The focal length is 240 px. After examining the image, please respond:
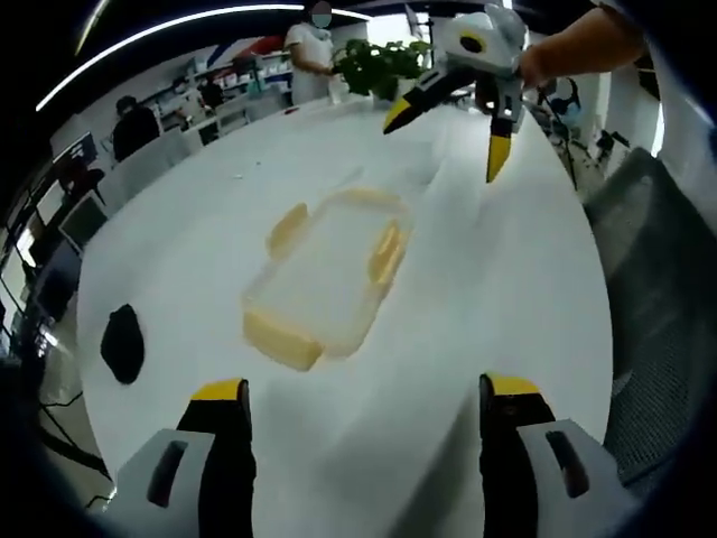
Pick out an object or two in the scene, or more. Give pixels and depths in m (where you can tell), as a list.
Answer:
- potted plant (380, 63)
- grey mesh chair (661, 280)
- white table (504, 303): 0.168 m
- clear plastic food container (324, 275)

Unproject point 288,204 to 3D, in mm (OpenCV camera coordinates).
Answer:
(-97, -83, 285)

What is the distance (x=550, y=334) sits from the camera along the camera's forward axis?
5.61 inches

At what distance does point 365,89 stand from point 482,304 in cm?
83.4

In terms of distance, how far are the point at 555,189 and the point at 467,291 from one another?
305mm

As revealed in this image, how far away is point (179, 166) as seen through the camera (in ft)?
1.948

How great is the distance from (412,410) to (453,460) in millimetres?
43

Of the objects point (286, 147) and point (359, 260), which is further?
point (286, 147)

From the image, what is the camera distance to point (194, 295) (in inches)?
7.77

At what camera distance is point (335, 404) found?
5.17 inches

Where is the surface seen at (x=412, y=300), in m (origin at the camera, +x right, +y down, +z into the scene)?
(0.037, 0.024, 0.179)

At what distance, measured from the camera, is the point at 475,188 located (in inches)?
11.21

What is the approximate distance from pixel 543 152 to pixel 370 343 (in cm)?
61.6

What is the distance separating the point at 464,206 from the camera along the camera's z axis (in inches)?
10.13

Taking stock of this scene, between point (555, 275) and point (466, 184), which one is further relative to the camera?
point (466, 184)

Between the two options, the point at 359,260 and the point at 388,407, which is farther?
the point at 359,260

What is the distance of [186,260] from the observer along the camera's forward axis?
9.23 inches

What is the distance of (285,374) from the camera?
0.145 m
